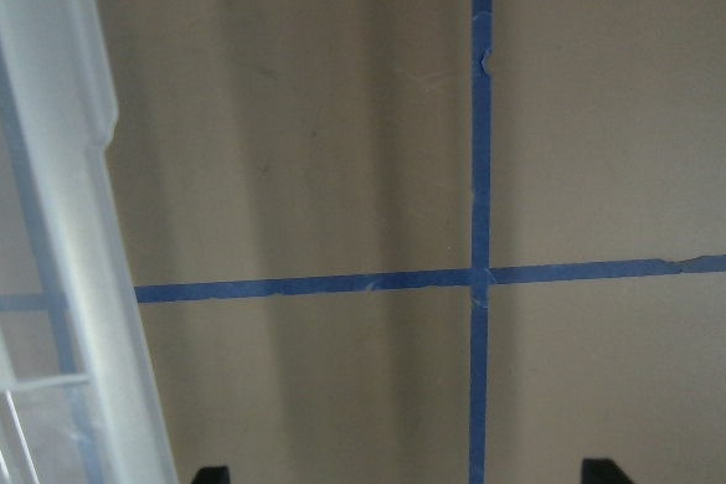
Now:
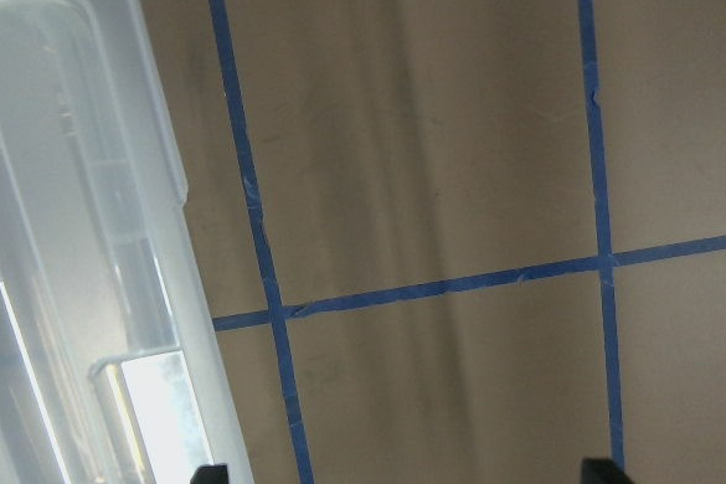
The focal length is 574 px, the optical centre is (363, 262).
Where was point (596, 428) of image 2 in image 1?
[451, 470]
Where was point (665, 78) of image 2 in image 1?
[583, 46]
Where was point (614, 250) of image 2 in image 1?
[493, 263]
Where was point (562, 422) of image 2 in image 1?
[411, 459]
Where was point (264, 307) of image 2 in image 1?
[40, 290]
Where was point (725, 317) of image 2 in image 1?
[624, 358]
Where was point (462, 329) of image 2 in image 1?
[292, 341]
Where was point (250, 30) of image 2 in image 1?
out of view
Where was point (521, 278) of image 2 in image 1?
[371, 287]
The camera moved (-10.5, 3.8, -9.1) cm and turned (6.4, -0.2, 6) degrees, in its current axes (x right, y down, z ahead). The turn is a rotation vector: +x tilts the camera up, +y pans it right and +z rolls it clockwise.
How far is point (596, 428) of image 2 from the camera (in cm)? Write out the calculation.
Same point in image 1: (451, 470)
Lens distortion: small
With the camera's turn undone = (451, 470) rotated by (-6.4, 0.2, -6) degrees = (483, 535)
Shift in x = 483 − 596 = -113 px
Pixels from centre = 483 − 363 = 120 px
Depth = (focal length × move right − pixels from centre × move ahead) / shift = (574 × (-10.5) − 120 × (-9.1)) / (-113) = (-6027 − (-1092)) / (-113) = -4935 / (-113) = 43.7 cm
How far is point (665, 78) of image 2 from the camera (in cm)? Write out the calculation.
Same point in image 1: (583, 46)
Lens distortion: small
With the camera's turn undone = (583, 46) rotated by (-6.4, 0.2, -6) degrees = (558, 95)
Shift in x = 558 − 665 = -107 px
Pixels from centre = 558 − 363 = 195 px
Depth = (focal length × move right − pixels from centre × move ahead) / shift = (574 × (-10.5) − 195 × (-9.1)) / (-107) = (-6027 − (-1774.5)) / (-107) = -4252.5 / (-107) = 39.7 cm
